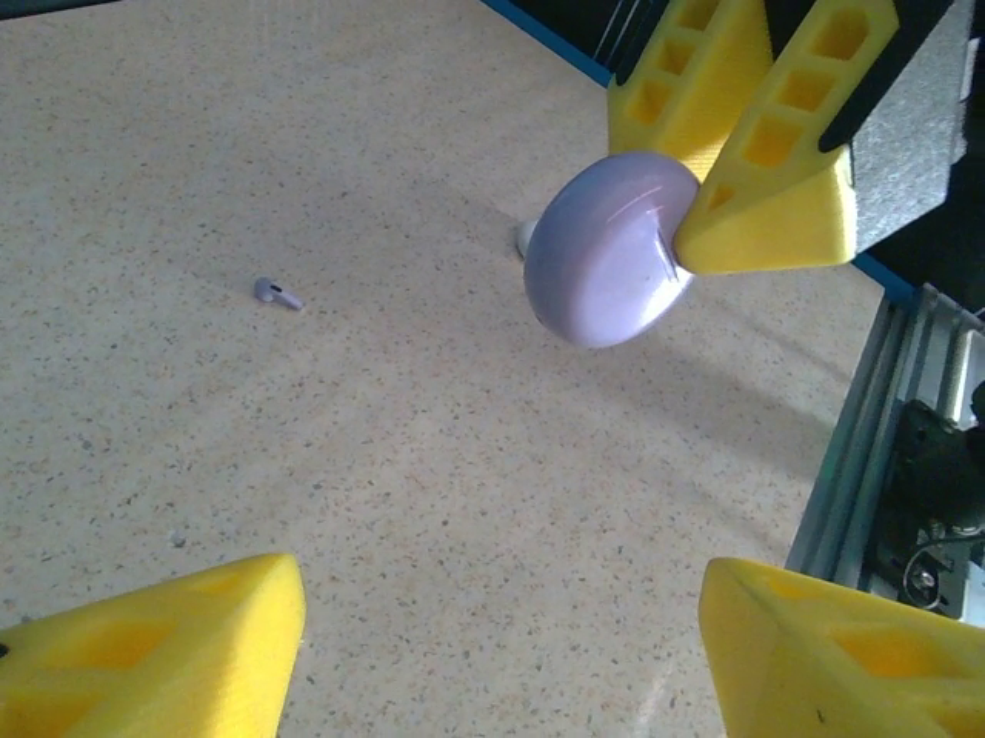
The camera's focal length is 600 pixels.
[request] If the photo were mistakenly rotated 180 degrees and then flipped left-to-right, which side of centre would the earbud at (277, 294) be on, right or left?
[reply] left
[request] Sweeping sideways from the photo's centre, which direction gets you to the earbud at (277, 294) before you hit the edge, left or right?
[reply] left
